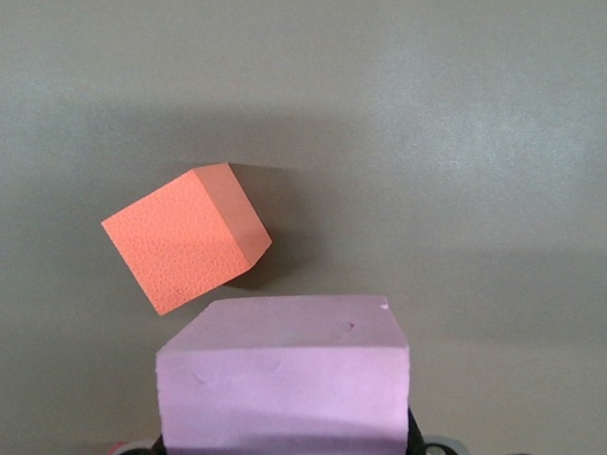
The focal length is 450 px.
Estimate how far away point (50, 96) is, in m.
0.285
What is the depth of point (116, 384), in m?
0.329
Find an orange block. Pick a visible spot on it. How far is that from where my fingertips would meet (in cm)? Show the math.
Where the fingertips would meet: pixel (298, 407), depth: about 16.4 cm
Orange block: pixel (184, 237), depth: about 23.4 cm
Forward = object depth - fingertip depth = 23.4 - 16.4 = 7.0 cm
Right of the fingertips: about -6.4 cm
Down from the fingertips: about -6.3 cm
Straight-line distance = sqrt(forward^2 + right^2 + down^2) = sqrt(7.0^2 + (-6.4)^2 + (-6.3)^2) = 11.4 cm
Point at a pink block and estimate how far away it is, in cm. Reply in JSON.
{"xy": [283, 392], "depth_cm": 11.6}
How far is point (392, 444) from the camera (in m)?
0.117
